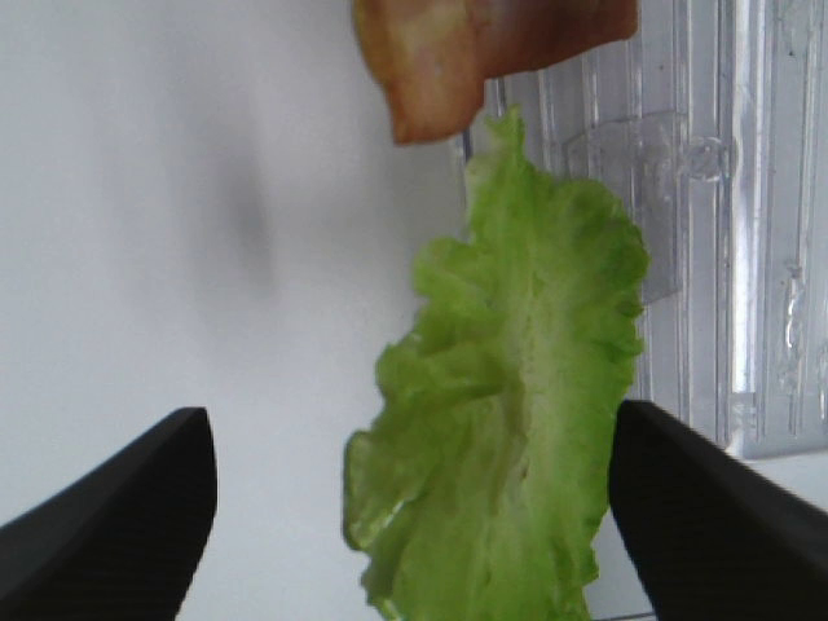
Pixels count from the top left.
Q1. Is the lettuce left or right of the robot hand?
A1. right

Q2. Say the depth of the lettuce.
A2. about 118 millimeters

